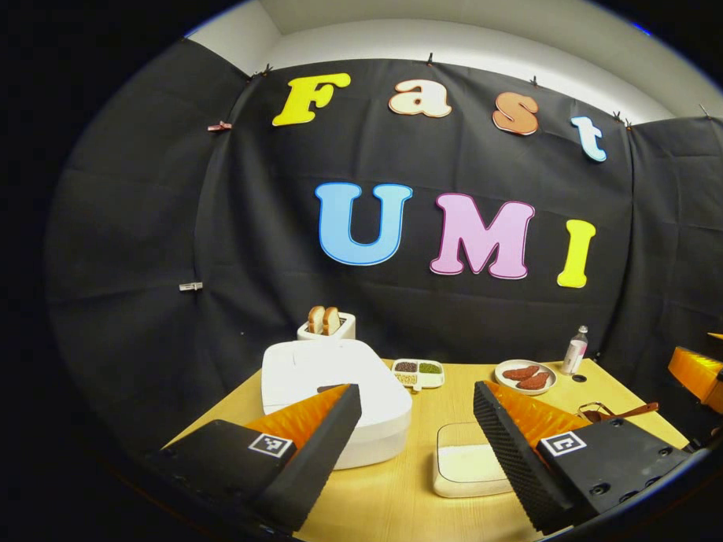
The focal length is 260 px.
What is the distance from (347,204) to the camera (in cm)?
84.6

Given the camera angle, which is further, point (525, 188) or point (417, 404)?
point (525, 188)

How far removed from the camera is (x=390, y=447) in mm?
302

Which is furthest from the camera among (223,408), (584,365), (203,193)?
(203,193)

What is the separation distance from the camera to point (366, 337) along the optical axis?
87.6cm

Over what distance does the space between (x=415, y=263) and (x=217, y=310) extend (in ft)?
2.651

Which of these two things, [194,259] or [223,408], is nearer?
[223,408]

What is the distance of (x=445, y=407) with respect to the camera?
0.515 metres

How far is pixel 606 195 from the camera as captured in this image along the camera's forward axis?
0.600m

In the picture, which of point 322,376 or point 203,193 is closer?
point 322,376

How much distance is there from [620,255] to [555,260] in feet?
1.206

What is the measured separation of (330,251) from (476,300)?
0.537m

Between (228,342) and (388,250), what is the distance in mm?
773

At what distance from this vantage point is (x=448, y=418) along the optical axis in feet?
1.536

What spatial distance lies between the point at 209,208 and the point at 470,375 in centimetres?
118.3

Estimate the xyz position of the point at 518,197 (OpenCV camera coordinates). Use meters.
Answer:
(0.526, -0.296, 0.704)

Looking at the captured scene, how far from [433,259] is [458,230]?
0.453 ft

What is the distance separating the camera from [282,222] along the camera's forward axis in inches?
35.01

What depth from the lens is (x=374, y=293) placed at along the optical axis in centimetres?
85.2

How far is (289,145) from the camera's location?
33.55 inches

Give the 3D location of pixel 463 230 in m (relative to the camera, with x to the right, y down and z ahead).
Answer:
(0.332, -0.152, 0.768)

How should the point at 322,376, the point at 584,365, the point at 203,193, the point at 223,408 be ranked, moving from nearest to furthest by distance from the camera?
the point at 322,376
the point at 223,408
the point at 584,365
the point at 203,193

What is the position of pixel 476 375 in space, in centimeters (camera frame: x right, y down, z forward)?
(34.0, 37.3, 65.6)
